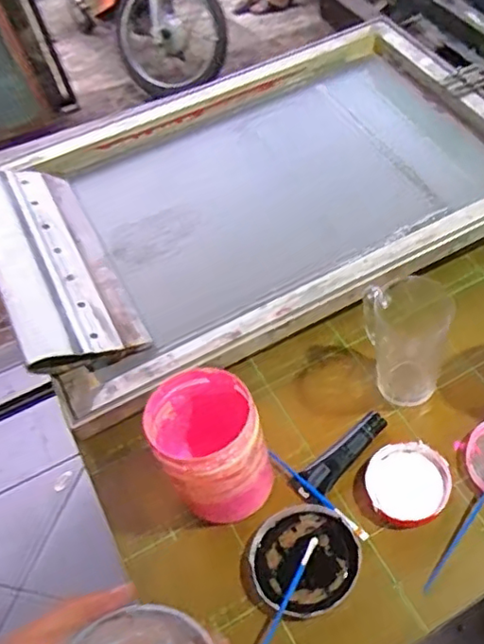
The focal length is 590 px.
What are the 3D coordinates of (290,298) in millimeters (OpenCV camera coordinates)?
(58, -24, 670)

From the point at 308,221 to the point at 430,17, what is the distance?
492mm

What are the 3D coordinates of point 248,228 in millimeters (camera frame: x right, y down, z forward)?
(14, -117, 790)

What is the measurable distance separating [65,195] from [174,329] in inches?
10.35

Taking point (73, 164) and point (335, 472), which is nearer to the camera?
point (335, 472)

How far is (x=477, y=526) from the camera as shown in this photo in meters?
0.505

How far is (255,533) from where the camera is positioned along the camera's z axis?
536 millimetres

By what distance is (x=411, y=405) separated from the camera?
597 millimetres

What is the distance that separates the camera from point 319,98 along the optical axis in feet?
3.063

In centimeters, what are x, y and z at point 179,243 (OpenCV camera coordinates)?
(-7.2, -9.7, 80.0)

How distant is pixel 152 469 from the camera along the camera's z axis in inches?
24.37

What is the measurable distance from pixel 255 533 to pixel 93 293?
0.341 meters

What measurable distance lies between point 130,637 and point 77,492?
140.5 centimetres

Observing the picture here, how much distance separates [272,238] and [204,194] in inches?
4.96

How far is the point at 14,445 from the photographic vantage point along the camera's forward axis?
1756 mm

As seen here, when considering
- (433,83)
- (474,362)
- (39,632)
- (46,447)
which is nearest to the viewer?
(39,632)

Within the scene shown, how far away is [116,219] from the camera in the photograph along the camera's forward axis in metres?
0.845

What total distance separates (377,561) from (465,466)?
0.132 meters

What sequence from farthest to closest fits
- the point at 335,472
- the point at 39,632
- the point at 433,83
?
the point at 433,83, the point at 335,472, the point at 39,632

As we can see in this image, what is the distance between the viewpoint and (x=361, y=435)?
57.3 centimetres

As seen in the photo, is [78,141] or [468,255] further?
[78,141]

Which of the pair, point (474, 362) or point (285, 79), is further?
point (285, 79)

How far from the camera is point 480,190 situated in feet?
2.408
